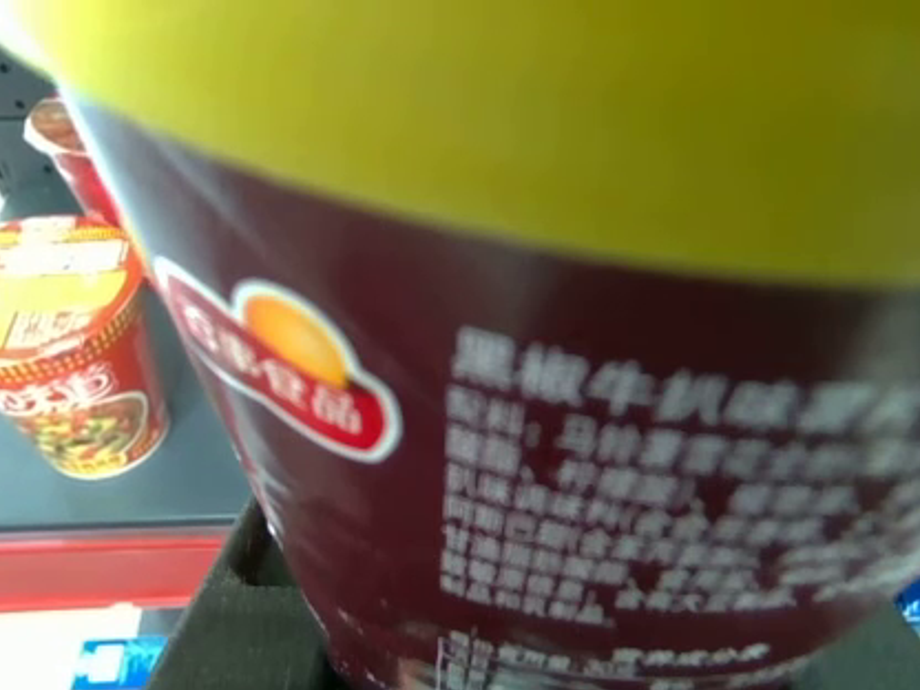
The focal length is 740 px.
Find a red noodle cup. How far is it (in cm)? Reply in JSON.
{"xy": [36, 323], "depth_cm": 28.8}
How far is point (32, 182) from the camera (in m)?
0.505
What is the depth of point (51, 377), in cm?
29.1
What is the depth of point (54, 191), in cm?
50.3
